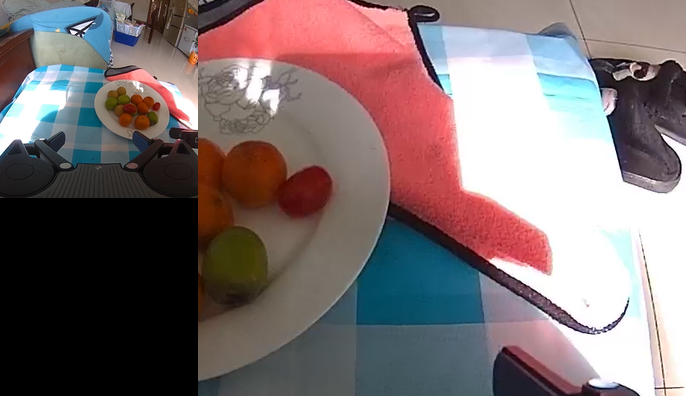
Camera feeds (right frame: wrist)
1. What is the true 3D distance from pixel (461, 322) to the plate at (344, 199) (centimetres)? No need to be exact. Just the number.
8
2. Estimate how far from the lens the plate at (344, 199) is. Give it in centimetres. No need to be exact. Just the number.
26
3. How far off is pixel (215, 94) from pixel (408, 211) (centimetres)? No need to be exact. Just the number.
14
4. Pixel (265, 175) and pixel (390, 351): distance (centimetres)? No need to be exact. Just the number.
10
5. In terms of depth, which comes first from the camera: pixel (510, 387) or pixel (390, 351)?
pixel (510, 387)
6. Work out how far pixel (408, 211) is from the camera's viewpoint. Give it in centimetres. No need to be exact. Just the number.
27
